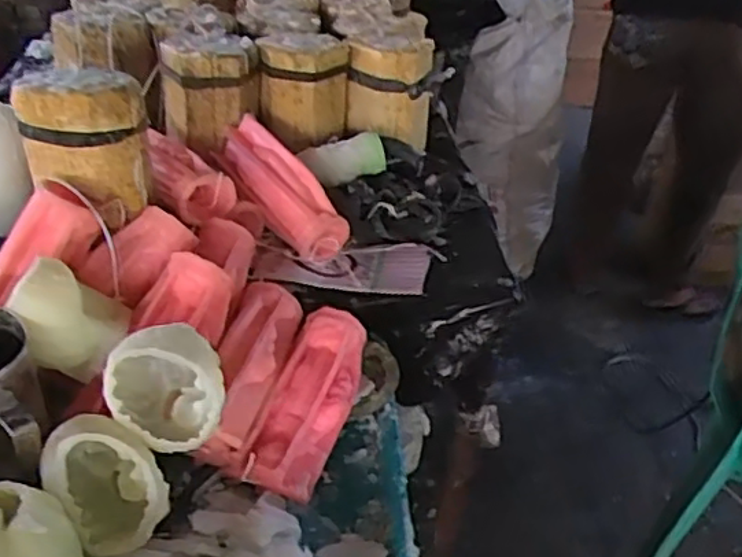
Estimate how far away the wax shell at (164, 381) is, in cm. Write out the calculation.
Edge pixels: (166, 324), (167, 454)
Real size ~ 8.4 cm
Apparent size = sqrt((167 - 166)**2 + (454 - 324)**2) = 130 px
Focal length ~ 760 px
Depth = focal length * real size / apparent size = 760 * 8.4 / 130 = 49.1 cm
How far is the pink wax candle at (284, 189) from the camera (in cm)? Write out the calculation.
Edge pixels: (234, 125), (333, 258)
Real size ~ 15.3 cm
Apparent size = sqrt((333 - 234)**2 + (258 - 125)**2) = 166 px
Depth = focal length * real size / apparent size = 760 * 15.3 / 166 = 70.0 cm
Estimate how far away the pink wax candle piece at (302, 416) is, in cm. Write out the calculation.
Edge pixels: (350, 313), (267, 491)
Real size ~ 14.6 cm
Apparent size = sqrt((350 - 267)**2 + (491 - 313)**2) = 196 px
Depth = focal length * real size / apparent size = 760 * 14.6 / 196 = 56.6 cm
